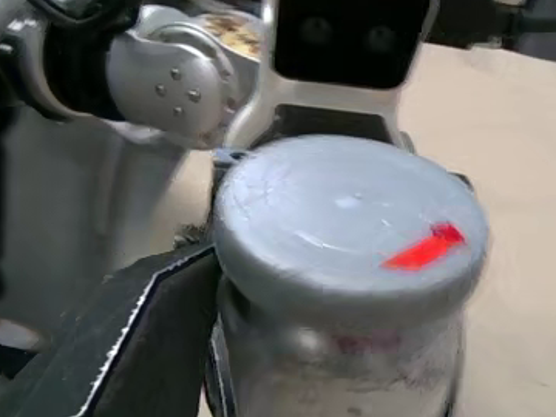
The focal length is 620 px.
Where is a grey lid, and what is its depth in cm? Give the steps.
Location: (315, 212)
Edges: (214, 222), (487, 241)
Size in pixels = √((487 − 214)² + (241 − 222)²) = 274 px
Real size ≈ 4.2 cm
Depth = focal length × real size ÷ size in pixels = 620 × 4.2 ÷ 274 = 9.5 cm
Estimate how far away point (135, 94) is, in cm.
28.0
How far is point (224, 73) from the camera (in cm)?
26.6
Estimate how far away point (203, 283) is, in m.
0.087
